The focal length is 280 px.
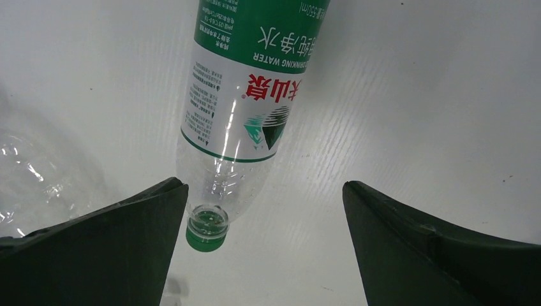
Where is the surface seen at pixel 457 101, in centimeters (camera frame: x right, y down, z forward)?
(13.6, -3.6, 19.5)

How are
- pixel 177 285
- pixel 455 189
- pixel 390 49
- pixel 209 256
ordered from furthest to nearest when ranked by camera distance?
pixel 177 285
pixel 209 256
pixel 455 189
pixel 390 49

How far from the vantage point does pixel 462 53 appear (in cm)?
18.1

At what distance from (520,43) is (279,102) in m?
0.17

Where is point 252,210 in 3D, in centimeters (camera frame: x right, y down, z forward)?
(-1.4, 5.3, 25.0)

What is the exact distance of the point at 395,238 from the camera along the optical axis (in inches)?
3.53

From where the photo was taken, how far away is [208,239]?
0.21 meters

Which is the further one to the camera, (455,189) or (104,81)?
(455,189)

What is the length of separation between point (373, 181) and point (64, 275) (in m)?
0.21

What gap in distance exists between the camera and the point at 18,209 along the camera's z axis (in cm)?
25.9

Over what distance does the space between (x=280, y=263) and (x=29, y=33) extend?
28.0cm

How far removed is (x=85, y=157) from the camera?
23.1 centimetres

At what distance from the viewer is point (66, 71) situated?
198 mm

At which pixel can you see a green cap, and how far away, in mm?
[207, 233], 204 mm

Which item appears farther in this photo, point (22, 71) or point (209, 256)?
point (209, 256)

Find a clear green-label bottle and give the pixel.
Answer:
[245,108]

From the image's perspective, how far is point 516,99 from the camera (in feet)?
0.63

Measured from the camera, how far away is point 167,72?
19.5 centimetres

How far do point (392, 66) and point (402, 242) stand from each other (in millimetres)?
140
